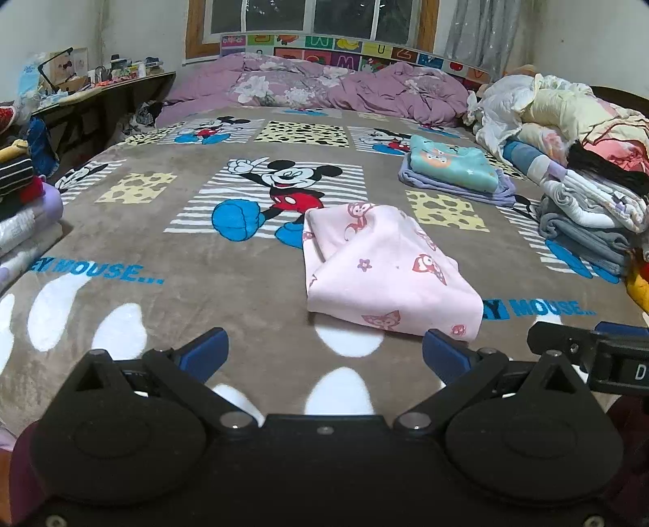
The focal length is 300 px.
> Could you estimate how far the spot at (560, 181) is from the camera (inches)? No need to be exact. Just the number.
19
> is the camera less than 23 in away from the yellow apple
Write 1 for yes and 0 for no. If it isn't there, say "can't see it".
can't see it
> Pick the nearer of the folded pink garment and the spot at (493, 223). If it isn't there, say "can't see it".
folded pink garment
